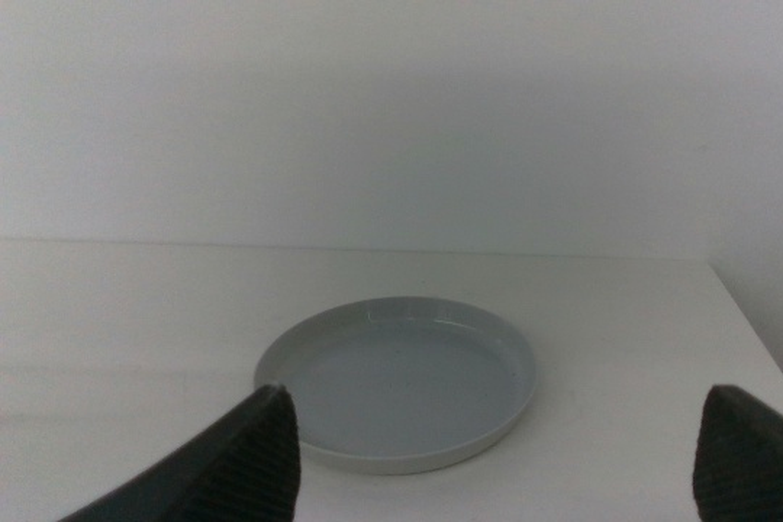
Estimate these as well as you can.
The fingertips would come level with the grey bowl near (x=399, y=380) after a forward move of 29.5 cm.
To reach the grey bowl near (x=399, y=380), the hand has to go left.
